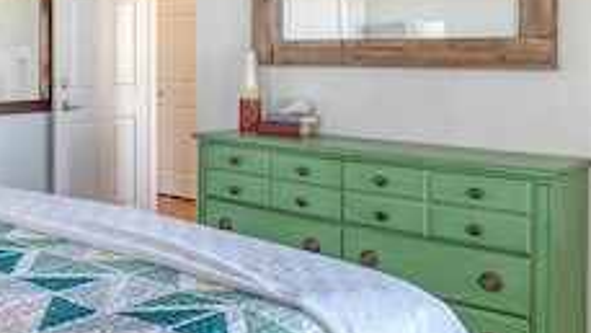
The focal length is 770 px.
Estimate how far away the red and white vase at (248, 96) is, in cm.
364.5
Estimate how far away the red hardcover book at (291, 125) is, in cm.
342.4
